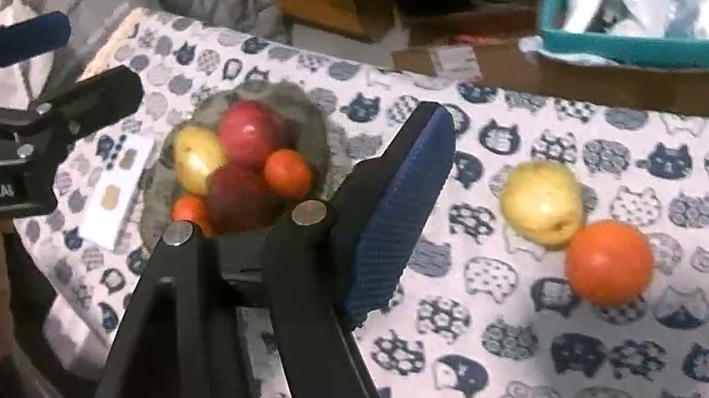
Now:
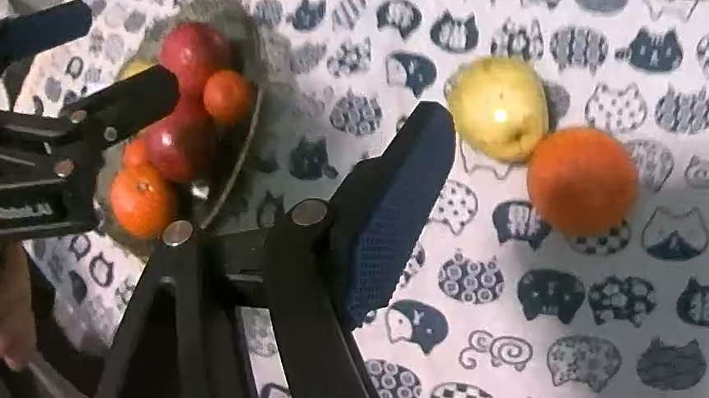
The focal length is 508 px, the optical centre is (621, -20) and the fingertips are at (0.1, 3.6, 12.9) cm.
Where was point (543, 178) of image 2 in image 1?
[578, 259]
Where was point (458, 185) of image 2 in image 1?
[501, 263]
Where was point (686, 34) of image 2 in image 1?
[695, 148]
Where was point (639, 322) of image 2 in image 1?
[652, 377]
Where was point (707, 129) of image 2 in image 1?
out of view
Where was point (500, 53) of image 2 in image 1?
[539, 157]
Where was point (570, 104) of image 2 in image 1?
[598, 202]
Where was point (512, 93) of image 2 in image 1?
[557, 192]
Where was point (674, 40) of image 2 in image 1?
[686, 153]
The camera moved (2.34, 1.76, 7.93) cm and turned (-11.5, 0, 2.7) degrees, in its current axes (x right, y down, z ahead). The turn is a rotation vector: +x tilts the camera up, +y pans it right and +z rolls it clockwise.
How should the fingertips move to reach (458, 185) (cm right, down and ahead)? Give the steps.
In image 1: (501, 263)
Lens distortion: significant, but it mostly cancels in the depth
With the camera's turn undone = (501, 263) rotated by (11.5, 0, -2.7) degrees = (521, 146)
Parallax in x = 521 - 458 = 63 px
Pixels from centre = 521 - 621 = -100 px
Depth = (focal length * move right - pixels from centre * move ahead) / parallax = (508 * 2.34 - (-100) * 7.93) / 63 = (1188.72 - (-793)) / 63 = 1981.72 / 63 = 31.5 cm
Right of the camera ~ -11.2 cm
Down from the camera ~ 14.0 cm
Offset = (right, down, depth) - fingertips = (-11.2, 14.0, 31.5) - (0.1, 3.6, 12.9) = (-11.3, 10.4, 18.6) cm
Between the fingers? no
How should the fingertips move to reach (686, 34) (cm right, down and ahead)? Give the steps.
In image 1: (695, 148)
Lens distortion: too large to triangulate
Depth by eye ~ 36.7 cm
Right of the camera = (x - centre x) * depth / focal length = (686 - 621) * 36.7 / 508 = 4.7 cm
Down from the camera = (y - centre y) * depth / focal length = (34 - (-20)) * 36.7 / 508 = 3.9 cm
Offset = (right, down, depth) - fingertips = (4.7, 3.9, 36.7) - (0.1, 3.6, 12.9) = (4.6, 0.3, 23.8) cm
Between the fingers? no
